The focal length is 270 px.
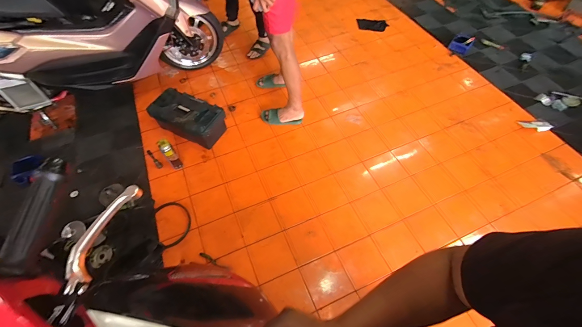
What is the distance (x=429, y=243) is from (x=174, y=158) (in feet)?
4.767

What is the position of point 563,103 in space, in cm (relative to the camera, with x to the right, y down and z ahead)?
(183.1, -40.4, 183.4)

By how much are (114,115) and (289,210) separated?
1645 millimetres

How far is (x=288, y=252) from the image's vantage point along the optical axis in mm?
1363

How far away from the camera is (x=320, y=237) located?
1.421 m

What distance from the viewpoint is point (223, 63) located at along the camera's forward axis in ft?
7.998

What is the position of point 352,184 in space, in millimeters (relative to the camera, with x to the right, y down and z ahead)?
(371, 125, 1637)

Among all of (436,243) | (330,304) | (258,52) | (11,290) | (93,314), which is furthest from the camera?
(258,52)

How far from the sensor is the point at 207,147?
5.683ft

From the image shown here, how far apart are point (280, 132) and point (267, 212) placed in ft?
1.805

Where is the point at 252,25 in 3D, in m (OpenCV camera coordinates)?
(-0.344, -1.231, 2.429)

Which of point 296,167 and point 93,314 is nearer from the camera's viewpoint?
point 93,314

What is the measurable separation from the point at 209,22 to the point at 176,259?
1572mm

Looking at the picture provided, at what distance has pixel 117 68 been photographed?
1.810m

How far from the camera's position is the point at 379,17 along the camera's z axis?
2.519 metres

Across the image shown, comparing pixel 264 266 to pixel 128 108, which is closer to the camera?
pixel 264 266

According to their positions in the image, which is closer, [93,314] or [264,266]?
[93,314]

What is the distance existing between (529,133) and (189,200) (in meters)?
2.104

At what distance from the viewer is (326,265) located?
1356 mm

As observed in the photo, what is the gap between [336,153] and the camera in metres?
1.826

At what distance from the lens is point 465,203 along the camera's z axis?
4.936ft

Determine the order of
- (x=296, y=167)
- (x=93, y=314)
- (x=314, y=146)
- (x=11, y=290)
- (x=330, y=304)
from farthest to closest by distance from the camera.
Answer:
(x=314, y=146), (x=296, y=167), (x=330, y=304), (x=93, y=314), (x=11, y=290)

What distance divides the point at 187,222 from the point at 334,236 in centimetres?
78.3
